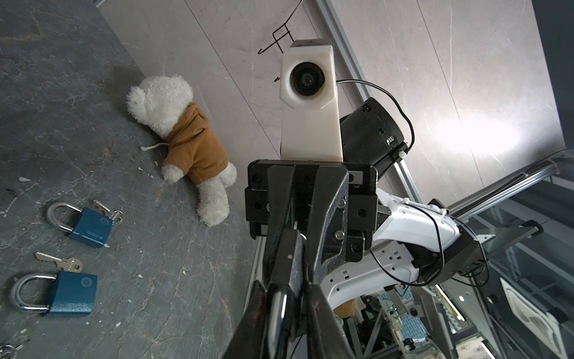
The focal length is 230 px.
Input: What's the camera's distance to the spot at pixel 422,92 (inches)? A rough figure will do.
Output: 25 inches.
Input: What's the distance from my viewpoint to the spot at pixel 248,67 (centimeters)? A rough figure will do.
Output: 62 centimeters.
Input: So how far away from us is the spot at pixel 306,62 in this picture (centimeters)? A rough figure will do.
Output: 13 centimeters.
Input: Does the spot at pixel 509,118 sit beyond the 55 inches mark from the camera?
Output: No.
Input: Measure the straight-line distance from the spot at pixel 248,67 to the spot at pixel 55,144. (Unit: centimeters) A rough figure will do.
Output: 45 centimeters.
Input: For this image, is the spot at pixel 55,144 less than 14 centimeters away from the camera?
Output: No.
